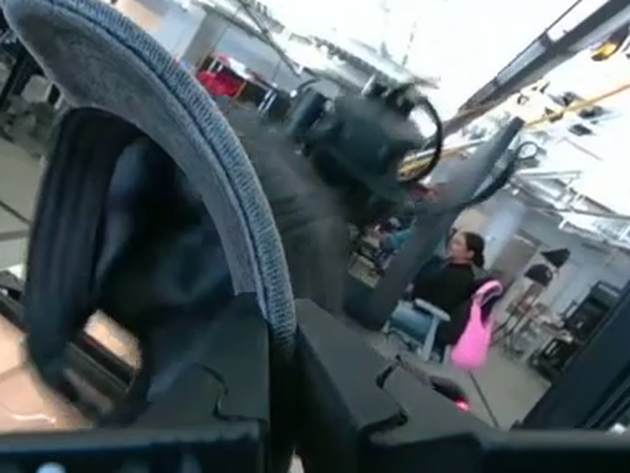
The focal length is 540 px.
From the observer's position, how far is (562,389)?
2.354 ft

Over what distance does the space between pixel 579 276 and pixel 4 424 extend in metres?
4.702

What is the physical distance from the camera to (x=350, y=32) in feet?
15.519

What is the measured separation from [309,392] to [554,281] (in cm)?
489.0

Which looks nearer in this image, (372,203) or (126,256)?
(126,256)

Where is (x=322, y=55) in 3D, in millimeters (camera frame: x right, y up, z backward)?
(53, 1609, -4807)

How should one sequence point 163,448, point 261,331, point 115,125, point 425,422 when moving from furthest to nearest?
point 115,125 → point 261,331 → point 425,422 → point 163,448

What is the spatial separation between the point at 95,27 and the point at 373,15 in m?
4.961

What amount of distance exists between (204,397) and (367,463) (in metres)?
0.021

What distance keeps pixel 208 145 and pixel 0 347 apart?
72.2cm

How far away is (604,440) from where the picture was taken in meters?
0.040

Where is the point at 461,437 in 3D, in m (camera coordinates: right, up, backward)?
(0.012, -0.016, -0.046)

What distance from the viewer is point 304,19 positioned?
15.473 ft

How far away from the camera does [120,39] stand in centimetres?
9.3

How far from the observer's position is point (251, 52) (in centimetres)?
480.1

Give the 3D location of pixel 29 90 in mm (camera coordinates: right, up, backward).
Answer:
(-2456, 1261, -4283)

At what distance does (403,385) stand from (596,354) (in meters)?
0.719

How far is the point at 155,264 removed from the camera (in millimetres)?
147

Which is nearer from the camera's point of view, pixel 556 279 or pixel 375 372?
pixel 375 372

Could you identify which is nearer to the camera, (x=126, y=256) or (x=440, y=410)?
(x=440, y=410)

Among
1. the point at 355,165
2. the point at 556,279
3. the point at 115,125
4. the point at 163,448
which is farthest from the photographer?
the point at 556,279

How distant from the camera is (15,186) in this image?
11.098ft

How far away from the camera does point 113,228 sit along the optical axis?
151 millimetres
